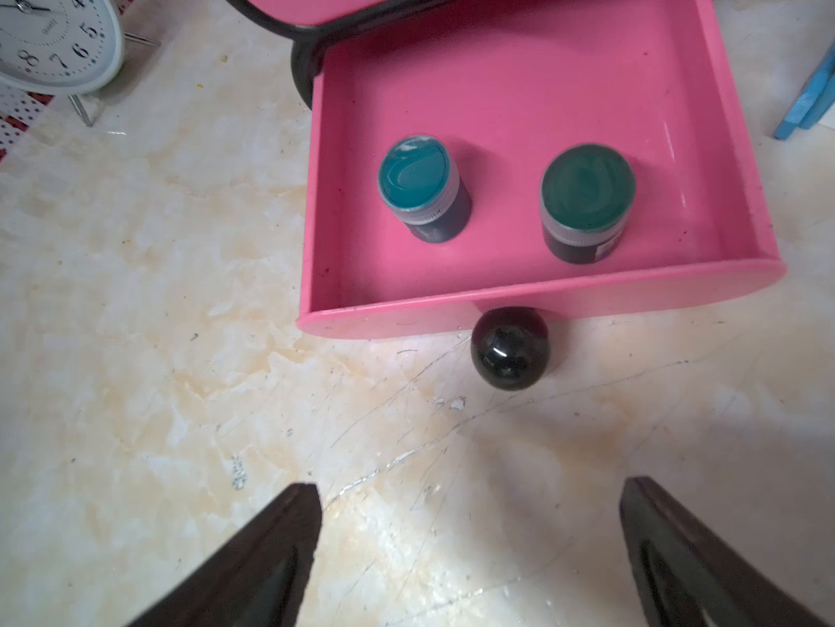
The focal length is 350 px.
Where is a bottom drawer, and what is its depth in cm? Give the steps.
Location: (611, 295)
Endpoints: (308, 180), (749, 137)
Span in the image = √((749 - 308)² + (180 - 137)²) = 443 px
True span ≈ 17.5 cm
Depth = focal length · true span / span in the image = 350 · 17.5 / 443 = 13.8 cm
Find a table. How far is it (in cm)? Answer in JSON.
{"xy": [178, 380], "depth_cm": 20.4}
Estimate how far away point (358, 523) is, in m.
0.16
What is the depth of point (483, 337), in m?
0.13
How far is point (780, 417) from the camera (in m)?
0.13
